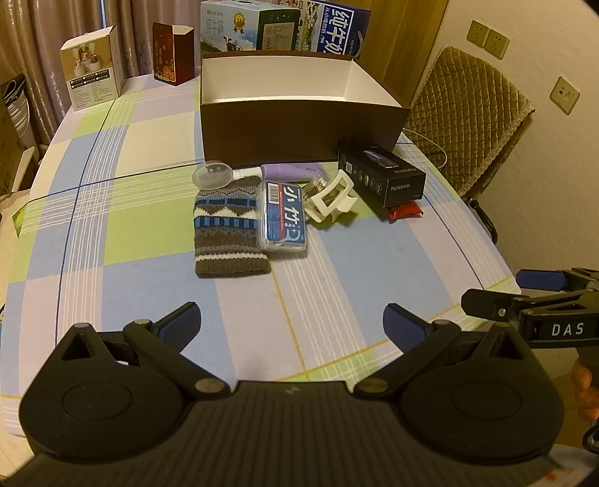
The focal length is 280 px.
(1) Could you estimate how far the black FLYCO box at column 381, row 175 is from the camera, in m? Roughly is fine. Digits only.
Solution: 0.36
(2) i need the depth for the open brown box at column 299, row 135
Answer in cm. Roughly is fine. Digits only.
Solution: 41
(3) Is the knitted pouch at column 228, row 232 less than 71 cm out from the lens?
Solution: yes
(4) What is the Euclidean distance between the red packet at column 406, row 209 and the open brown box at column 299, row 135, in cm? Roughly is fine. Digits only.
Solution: 20
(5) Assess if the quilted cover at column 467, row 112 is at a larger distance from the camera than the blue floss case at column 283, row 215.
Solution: yes
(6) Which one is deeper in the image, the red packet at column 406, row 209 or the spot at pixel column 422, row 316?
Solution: red packet at column 406, row 209
